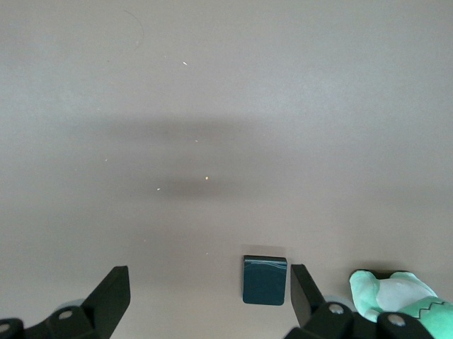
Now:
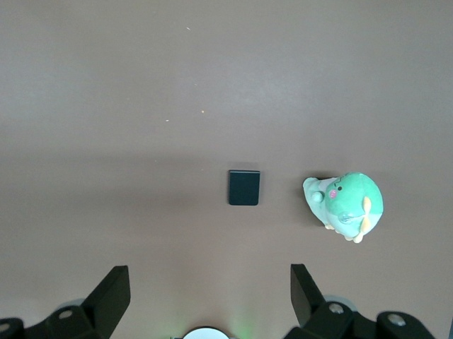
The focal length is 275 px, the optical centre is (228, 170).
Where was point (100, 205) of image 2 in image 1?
[77, 291]
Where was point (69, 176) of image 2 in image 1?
[37, 255]
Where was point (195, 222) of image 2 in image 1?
[198, 319]
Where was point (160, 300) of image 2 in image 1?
out of view
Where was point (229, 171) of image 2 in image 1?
[244, 258]
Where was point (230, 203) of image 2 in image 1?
[244, 300]
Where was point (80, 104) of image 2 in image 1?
[45, 167]
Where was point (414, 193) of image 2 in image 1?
out of view
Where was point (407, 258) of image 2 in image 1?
out of view
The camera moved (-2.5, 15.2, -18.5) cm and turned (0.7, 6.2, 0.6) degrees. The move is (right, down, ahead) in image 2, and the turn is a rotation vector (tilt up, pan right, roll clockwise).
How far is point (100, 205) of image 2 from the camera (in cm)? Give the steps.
Same point in image 1: (77, 291)
Lens distortion: small
With the camera's turn undone = (77, 291) rotated by (-0.7, -6.2, -0.6) degrees = (36, 306)
Shift in y = 306 − 205 = 101 px
Pixels from centre = 306 − 170 = 136 px
Depth = (focal length × move down − pixels from centre × move ahead) ÷ shift = (275 × 15.2 − 136 × (-18.5)) ÷ 101 = (4180 − (-2516)) ÷ 101 = 6696 ÷ 101 = 66.3 cm
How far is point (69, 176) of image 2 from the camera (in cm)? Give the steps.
Same point in image 1: (37, 255)
Lens distortion: small
With the camera's turn undone = (37, 255) rotated by (-0.7, -6.2, -0.6) degrees = (-11, 269)
Shift in y = 269 − 176 = 93 px
Pixels from centre = 269 − 170 = 99 px
Depth = (focal length × move down − pixels from centre × move ahead) ÷ shift = (275 × 15.2 − 99 × (-18.5)) ÷ 93 = (4180 − (-1831.5)) ÷ 93 = 6011.5 ÷ 93 = 64.6 cm
